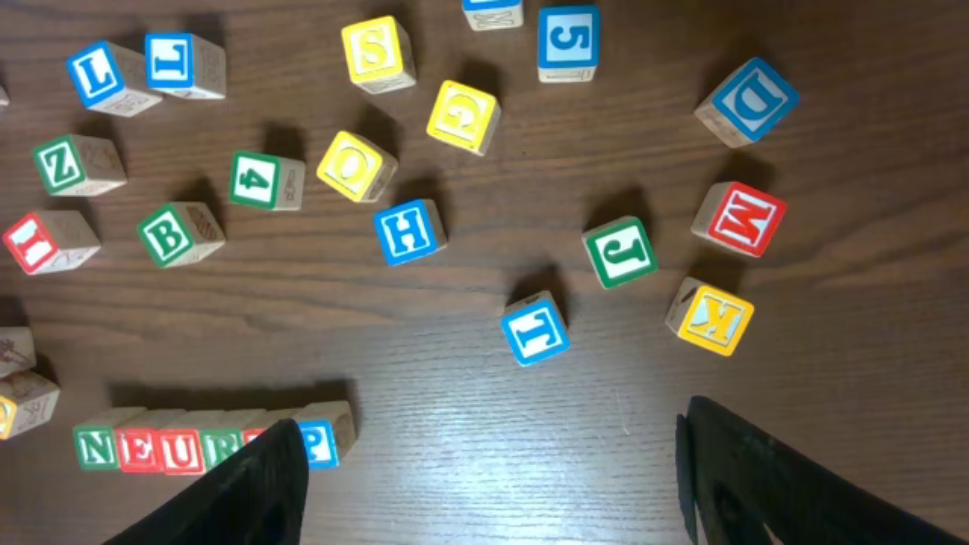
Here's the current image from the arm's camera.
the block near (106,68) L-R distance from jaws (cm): left 21.9
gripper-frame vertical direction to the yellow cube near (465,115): up
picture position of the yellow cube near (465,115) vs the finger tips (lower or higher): higher
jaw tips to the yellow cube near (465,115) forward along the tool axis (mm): 198
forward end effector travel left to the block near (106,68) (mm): 233
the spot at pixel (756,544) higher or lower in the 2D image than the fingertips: lower
